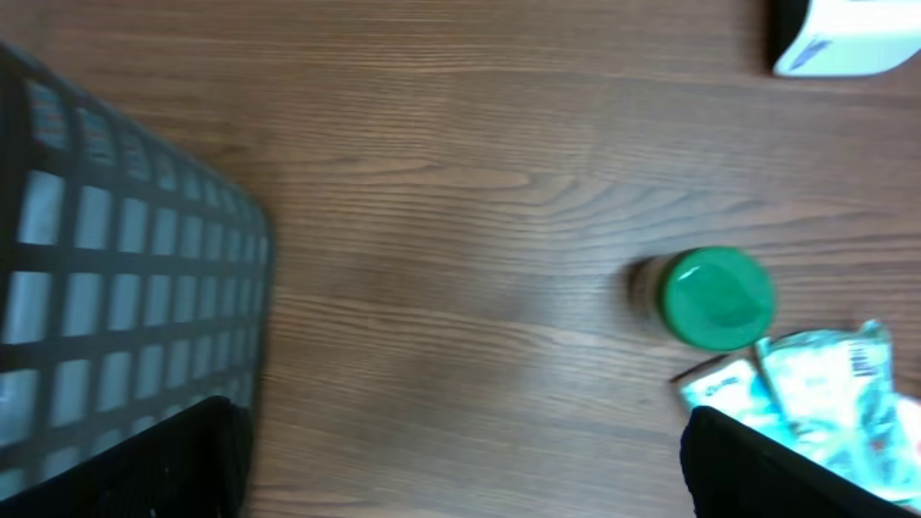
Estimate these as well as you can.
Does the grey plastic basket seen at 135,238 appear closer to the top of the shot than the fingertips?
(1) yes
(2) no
1

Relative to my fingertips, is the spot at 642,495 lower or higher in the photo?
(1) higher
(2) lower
2

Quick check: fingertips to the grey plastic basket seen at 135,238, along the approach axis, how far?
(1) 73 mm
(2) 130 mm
2

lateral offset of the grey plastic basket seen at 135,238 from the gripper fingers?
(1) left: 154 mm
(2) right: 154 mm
1

